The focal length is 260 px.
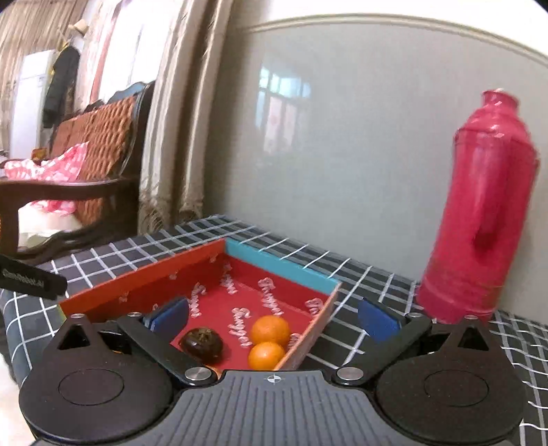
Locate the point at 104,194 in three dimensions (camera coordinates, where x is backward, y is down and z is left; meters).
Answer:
(-0.606, -0.085, 0.471)

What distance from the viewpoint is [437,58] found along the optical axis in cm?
36.3

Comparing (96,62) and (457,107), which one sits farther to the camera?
(96,62)

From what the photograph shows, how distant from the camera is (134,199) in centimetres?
70.6

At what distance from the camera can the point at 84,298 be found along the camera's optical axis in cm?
17.5

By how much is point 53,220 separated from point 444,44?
1218 millimetres

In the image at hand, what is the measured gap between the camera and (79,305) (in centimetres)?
17.0

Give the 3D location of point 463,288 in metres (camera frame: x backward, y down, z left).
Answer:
(-0.286, 0.089, -0.269)

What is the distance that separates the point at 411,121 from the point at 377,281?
309 millimetres

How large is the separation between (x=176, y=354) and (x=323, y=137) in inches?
20.82

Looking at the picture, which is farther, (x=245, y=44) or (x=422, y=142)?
(x=245, y=44)

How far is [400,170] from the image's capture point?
1.471ft

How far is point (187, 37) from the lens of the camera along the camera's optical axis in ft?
1.700

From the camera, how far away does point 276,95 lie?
1.880ft

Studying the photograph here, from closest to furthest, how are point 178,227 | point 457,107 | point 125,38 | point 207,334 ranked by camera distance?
1. point 207,334
2. point 457,107
3. point 178,227
4. point 125,38

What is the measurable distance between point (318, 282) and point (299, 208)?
30.6 cm

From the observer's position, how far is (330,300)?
0.790ft

